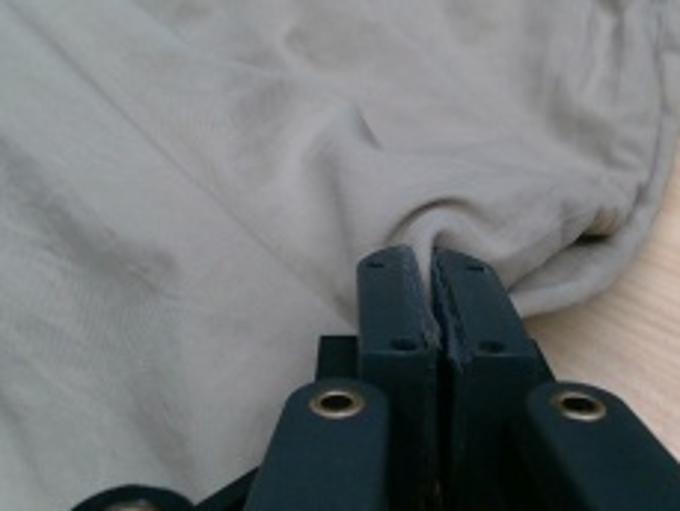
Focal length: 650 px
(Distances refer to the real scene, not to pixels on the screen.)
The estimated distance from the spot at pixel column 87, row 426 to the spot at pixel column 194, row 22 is 18.2 cm.
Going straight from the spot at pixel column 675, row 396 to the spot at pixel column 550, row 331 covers 4.2 cm.
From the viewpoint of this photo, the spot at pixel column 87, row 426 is 13.2 cm away.
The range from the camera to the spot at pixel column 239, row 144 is 17.0 cm.
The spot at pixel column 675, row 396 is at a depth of 19.0 cm.
